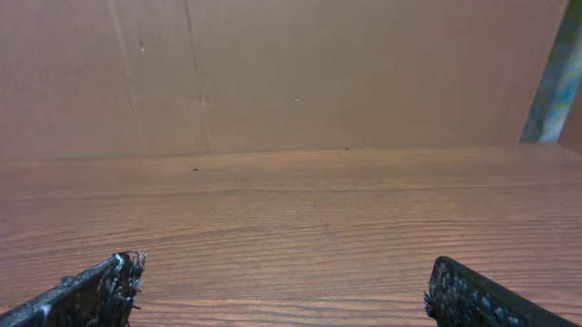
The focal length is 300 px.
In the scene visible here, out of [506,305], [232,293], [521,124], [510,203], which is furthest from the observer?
[521,124]

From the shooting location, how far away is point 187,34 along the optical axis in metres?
0.55

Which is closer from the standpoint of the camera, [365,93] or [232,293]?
[232,293]

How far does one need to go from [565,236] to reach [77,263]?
59.7 centimetres

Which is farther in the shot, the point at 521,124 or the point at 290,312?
the point at 521,124

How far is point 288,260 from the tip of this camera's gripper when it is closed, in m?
0.26

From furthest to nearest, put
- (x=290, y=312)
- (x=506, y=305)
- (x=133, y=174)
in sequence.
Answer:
(x=133, y=174) > (x=290, y=312) > (x=506, y=305)

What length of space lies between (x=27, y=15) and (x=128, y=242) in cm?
48.4

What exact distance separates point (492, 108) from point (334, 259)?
0.49 metres

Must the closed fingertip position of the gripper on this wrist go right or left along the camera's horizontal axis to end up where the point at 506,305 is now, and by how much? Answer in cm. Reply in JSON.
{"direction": "right", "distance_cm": 4.7}

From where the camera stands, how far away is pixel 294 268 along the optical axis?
336 mm

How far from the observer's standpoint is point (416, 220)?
40.2cm

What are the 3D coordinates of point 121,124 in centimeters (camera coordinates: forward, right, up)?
(62.2, -35.4, 7.9)

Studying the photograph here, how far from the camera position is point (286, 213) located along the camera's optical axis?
1.416 feet

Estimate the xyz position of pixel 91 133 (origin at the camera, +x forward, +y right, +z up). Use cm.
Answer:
(63.0, -42.4, 6.2)

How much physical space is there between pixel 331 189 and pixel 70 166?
0.55m

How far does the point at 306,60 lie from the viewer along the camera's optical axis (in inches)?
22.19

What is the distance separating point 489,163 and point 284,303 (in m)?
0.47

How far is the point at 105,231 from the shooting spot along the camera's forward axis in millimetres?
412

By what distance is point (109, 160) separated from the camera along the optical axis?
2.090ft

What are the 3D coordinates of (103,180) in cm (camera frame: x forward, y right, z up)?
(55.3, -35.0, -3.4)

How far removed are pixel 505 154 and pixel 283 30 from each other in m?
0.49

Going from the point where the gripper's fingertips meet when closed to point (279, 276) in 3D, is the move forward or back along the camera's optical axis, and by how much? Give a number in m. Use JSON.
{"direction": "forward", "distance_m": 0.231}

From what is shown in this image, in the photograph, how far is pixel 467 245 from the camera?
0.35 metres

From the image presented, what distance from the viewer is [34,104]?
1.985 ft

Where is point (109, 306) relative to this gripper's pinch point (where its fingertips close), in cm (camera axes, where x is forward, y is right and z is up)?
(-1.7, -4.7, -0.4)

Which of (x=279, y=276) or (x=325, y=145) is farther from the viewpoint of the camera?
(x=325, y=145)
